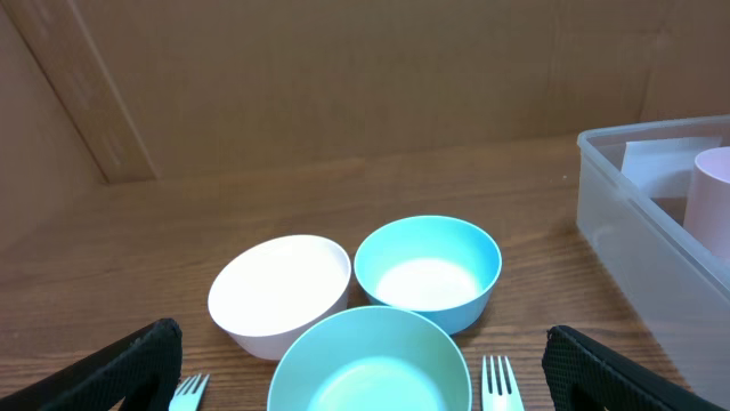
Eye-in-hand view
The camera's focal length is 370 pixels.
[request] Drawing a vertical line through the teal cup at (429, 257), how many of the pink cup at (708, 198) and the teal cup at (429, 257) lie strictly to its left in the picture: one or none?
[reply] None.
[request] Where would you grab the pink cup at (708, 198), its right or left side, to pull it out toward the nearest side edge of the image?
[reply] Right.
